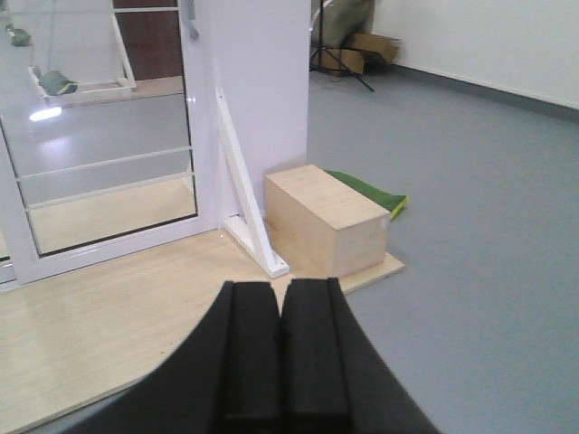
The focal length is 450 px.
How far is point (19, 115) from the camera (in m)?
1.315
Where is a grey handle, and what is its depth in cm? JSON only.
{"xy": [191, 23], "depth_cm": 144.9}
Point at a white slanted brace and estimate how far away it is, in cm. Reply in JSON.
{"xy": [246, 203], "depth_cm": 158.2}
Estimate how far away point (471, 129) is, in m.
3.044
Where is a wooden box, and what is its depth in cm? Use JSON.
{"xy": [326, 221], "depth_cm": 149.5}
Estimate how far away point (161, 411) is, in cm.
8.0
